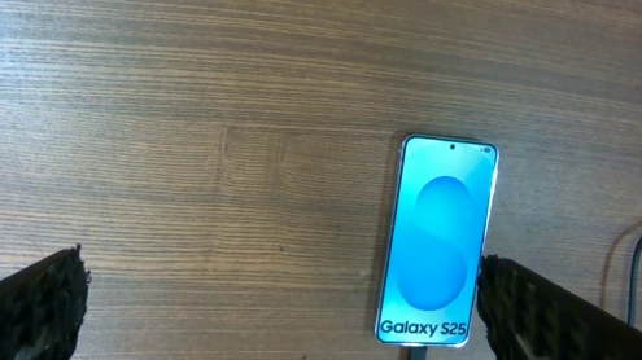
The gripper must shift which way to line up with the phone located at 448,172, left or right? Right
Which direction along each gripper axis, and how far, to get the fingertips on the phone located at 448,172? Right by 10.7cm; down by 8.0cm; forward by 17.2cm
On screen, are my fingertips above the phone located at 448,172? Nope
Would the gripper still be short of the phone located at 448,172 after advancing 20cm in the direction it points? Nope
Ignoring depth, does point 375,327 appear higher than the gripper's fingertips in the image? Nope
